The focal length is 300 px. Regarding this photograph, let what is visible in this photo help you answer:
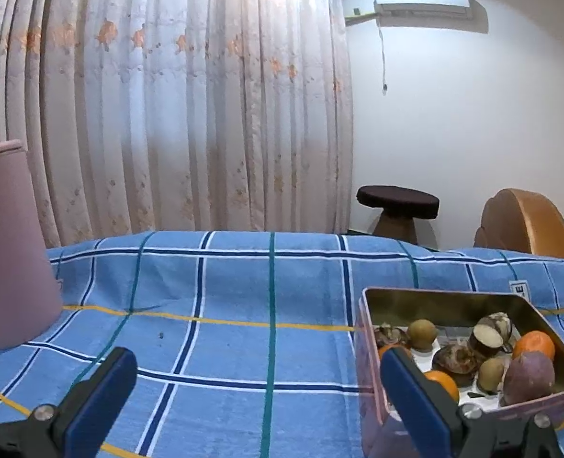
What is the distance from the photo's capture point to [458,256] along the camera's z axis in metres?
0.305

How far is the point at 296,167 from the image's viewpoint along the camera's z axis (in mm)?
1807

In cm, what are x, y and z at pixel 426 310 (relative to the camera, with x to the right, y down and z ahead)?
(14.6, 7.7, 26.0)

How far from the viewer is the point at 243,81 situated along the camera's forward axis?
4.222 feet

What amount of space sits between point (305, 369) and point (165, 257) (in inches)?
7.80

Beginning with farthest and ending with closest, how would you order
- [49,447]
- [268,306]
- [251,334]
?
[268,306] → [251,334] → [49,447]

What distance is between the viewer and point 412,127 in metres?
2.170

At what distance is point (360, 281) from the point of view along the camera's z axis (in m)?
0.295

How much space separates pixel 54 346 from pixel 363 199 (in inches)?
76.25

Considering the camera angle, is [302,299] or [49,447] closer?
[49,447]

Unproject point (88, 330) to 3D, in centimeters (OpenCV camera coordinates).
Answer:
(-20.1, 10.1, 24.2)

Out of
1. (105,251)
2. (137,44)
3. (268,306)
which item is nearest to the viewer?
(268,306)

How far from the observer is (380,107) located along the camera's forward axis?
225.6cm

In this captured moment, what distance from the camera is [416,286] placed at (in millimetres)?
286

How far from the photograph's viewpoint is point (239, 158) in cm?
130.7

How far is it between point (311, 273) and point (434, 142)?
2315mm

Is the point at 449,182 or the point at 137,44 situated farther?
the point at 449,182

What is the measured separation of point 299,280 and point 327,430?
15.9 centimetres

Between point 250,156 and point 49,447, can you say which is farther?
point 250,156

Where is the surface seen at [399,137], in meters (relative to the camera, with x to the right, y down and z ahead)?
(0.991, -0.787, 2.250)

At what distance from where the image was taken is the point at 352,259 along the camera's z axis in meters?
0.307

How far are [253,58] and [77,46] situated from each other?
85.4 cm

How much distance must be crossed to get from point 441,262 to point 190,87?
3.797ft
